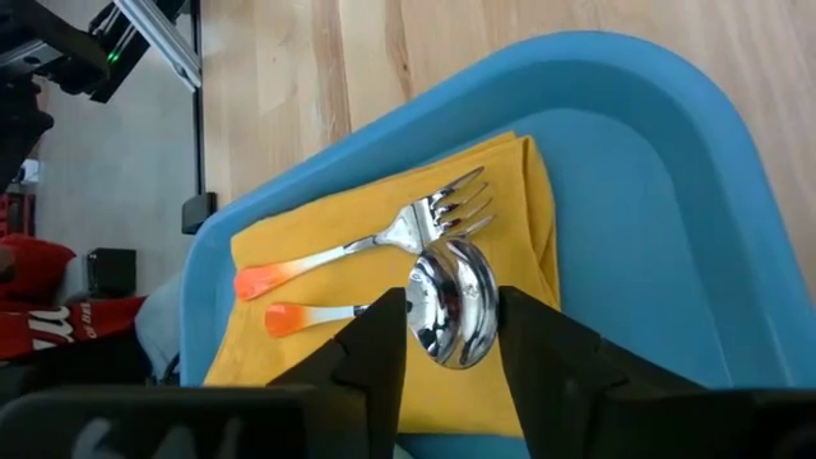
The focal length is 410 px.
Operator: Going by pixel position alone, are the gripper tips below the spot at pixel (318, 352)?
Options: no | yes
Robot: no
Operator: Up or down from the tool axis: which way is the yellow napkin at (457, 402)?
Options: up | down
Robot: down
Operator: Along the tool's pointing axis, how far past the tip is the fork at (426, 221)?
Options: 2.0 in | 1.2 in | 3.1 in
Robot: 3.1 in
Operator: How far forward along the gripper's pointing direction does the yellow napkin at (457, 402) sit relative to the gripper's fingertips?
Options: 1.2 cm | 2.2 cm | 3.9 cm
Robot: 3.9 cm
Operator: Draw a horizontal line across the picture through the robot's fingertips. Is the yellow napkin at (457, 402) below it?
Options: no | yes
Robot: yes
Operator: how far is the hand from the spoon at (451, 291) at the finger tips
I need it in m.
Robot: 0.003 m
